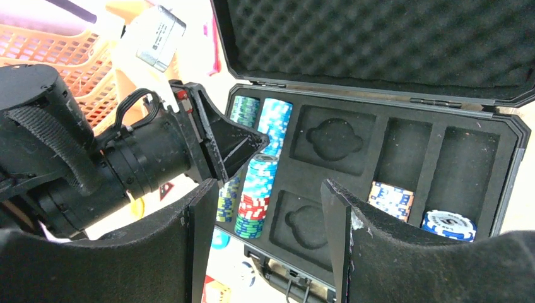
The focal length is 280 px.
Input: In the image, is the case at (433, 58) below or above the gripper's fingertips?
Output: above
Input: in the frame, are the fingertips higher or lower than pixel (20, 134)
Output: lower
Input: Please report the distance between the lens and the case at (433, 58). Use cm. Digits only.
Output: 25.1
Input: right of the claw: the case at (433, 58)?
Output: yes
